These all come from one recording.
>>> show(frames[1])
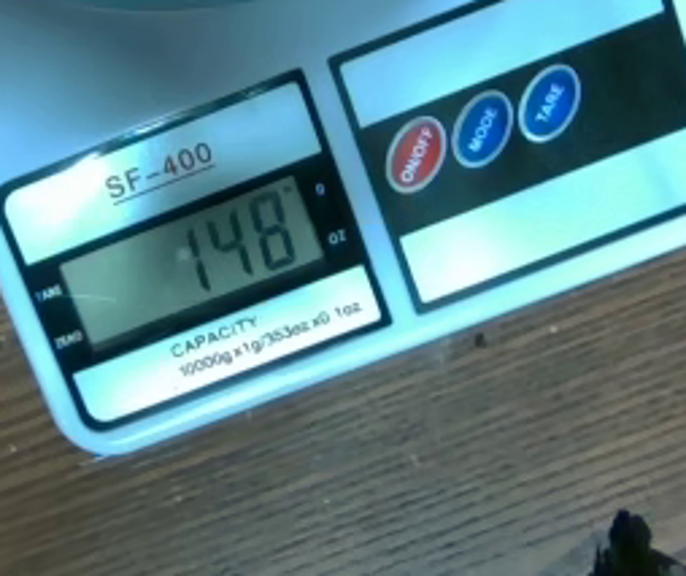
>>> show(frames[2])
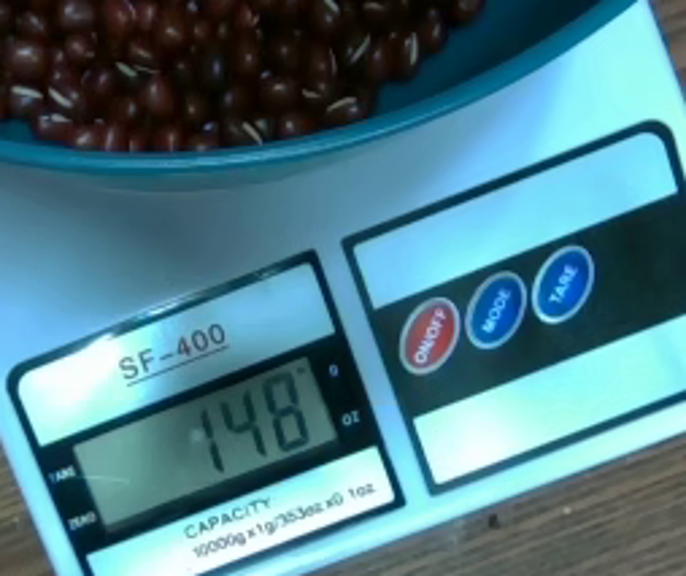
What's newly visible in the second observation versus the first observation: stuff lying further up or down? Up
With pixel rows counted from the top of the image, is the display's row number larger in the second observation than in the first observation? Yes
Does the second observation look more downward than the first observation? No
